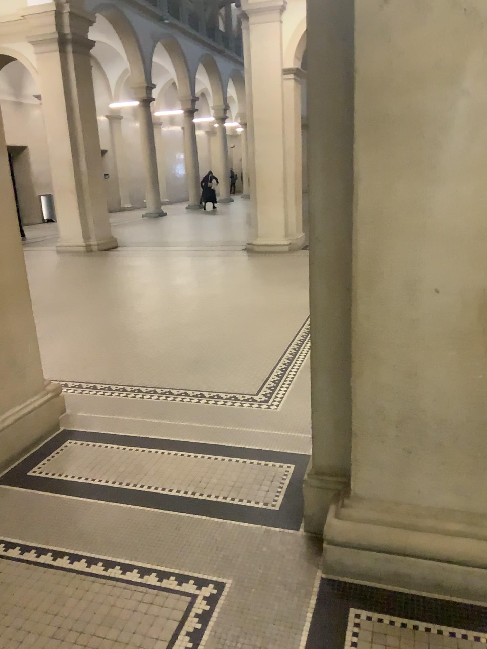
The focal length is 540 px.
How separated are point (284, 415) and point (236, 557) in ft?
4.35

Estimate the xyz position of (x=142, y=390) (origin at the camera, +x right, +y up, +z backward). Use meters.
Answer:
(-0.72, -0.52, -3.83)

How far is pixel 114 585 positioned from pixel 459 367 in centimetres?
150

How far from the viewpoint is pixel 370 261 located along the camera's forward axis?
1.78m

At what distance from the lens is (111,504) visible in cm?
254

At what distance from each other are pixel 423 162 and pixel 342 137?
13.3 inches

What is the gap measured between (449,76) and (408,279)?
61cm

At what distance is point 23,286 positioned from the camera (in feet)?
9.93

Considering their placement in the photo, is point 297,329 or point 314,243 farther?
point 297,329

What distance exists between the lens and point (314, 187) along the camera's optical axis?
201cm

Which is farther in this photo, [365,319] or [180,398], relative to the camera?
[180,398]

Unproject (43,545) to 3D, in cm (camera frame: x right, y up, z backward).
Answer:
(-84, -96, -227)

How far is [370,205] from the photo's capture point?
173cm

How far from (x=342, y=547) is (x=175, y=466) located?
3.66 ft

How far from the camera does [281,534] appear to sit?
227 cm

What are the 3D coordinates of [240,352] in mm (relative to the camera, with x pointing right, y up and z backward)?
(-12, -297, -4539)

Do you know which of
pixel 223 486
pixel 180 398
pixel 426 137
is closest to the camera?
pixel 426 137

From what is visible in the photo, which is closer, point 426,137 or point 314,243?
point 426,137

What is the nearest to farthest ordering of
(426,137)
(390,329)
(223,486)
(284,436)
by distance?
(426,137)
(390,329)
(223,486)
(284,436)

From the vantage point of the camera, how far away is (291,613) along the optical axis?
1.86 meters

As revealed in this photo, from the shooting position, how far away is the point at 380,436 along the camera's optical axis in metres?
1.94

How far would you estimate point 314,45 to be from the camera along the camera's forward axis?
1962 millimetres

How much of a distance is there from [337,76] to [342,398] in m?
1.19
